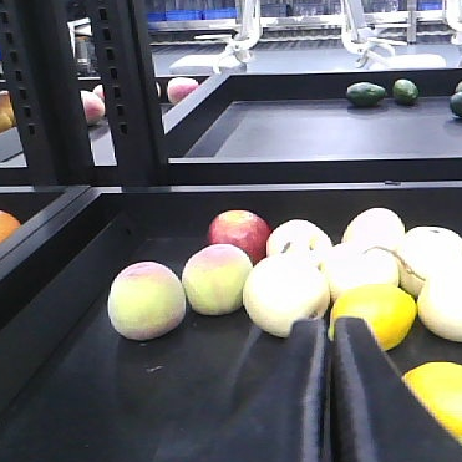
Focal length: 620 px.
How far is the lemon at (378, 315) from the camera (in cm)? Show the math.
Physical size ≈ 7.8 cm
Edges: (333, 306), (414, 323)
Size in the image = sqrt((414 - 333)^2 + (323 - 306)^2) = 83 px
Depth = focal length * physical size / size in the image = 620 * 7.8 / 83 = 58.3 cm
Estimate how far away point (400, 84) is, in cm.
149.3
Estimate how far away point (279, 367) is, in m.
0.094
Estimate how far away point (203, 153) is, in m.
1.187
